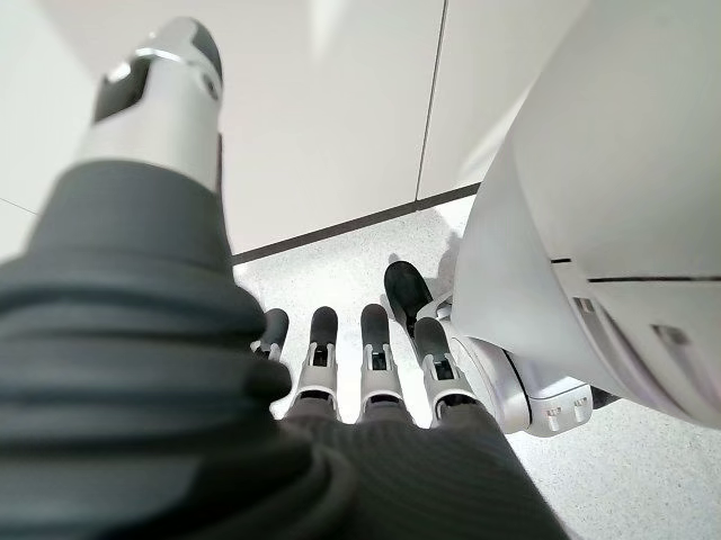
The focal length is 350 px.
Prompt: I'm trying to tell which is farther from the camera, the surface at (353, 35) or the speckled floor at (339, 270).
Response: speckled floor at (339, 270)

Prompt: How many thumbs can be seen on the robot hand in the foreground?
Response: One thumb

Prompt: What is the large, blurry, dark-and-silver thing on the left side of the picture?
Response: It is the thumb of the robot hand.

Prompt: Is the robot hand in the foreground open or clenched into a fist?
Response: The hand is open, with its digits extended.

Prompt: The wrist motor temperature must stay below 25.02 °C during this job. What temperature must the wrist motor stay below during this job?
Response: The wrist motor must stay below 25.02 °C.

